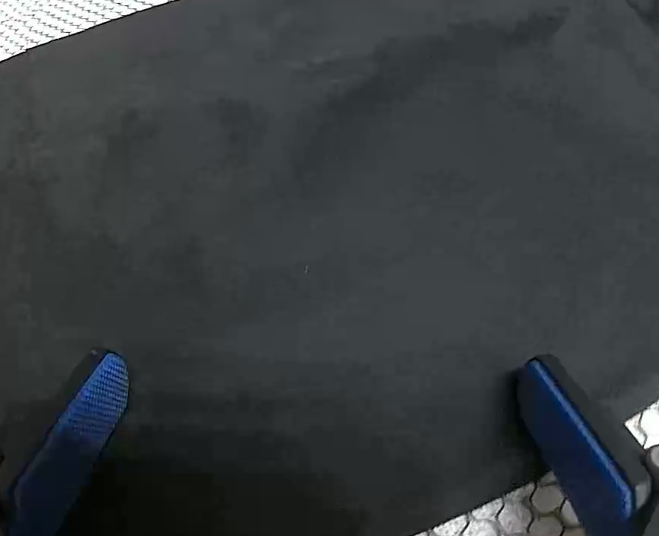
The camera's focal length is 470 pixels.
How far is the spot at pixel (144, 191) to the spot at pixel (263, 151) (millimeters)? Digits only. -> 45
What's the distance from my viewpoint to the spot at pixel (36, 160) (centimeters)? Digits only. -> 16.0
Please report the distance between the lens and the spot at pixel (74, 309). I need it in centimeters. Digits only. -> 13.1
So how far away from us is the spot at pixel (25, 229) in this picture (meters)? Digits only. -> 0.144
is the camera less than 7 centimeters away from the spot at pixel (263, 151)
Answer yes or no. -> No.
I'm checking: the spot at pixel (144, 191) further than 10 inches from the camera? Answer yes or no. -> No.
